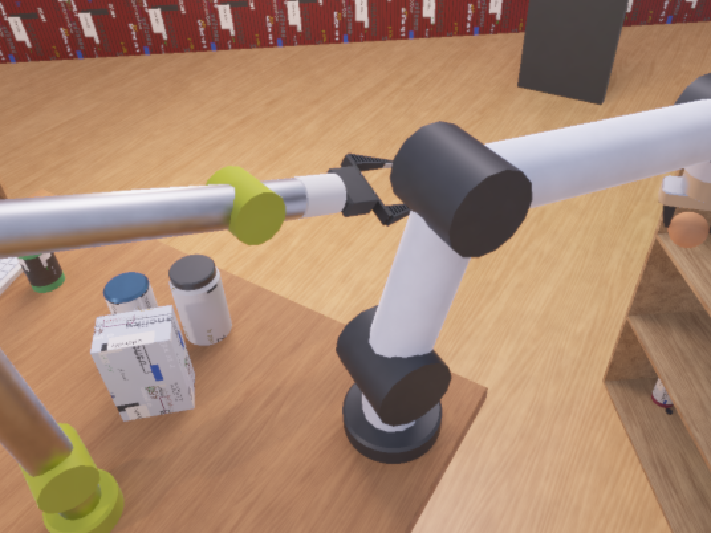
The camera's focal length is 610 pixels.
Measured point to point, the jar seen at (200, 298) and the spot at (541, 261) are 1387 millimetres apart.
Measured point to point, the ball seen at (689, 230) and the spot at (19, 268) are 1136 millimetres apart.
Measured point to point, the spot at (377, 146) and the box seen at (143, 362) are 1928 millimetres apart.
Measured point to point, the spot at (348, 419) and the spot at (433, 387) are 140 millimetres apart.
